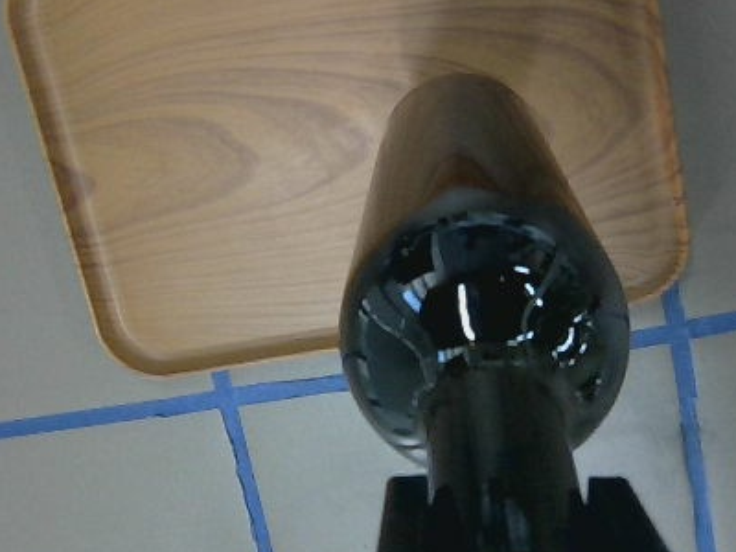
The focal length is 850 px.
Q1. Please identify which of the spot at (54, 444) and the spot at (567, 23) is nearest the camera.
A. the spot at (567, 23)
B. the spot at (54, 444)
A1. A. the spot at (567, 23)

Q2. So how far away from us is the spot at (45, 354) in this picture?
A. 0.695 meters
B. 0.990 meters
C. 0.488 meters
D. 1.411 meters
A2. C. 0.488 meters

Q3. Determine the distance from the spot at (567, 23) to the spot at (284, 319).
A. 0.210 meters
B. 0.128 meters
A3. A. 0.210 meters

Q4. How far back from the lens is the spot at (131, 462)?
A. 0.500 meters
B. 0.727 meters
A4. A. 0.500 meters

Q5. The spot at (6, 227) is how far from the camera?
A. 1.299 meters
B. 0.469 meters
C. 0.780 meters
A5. B. 0.469 meters

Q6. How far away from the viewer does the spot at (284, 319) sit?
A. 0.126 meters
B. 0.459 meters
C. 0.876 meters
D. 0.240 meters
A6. B. 0.459 meters

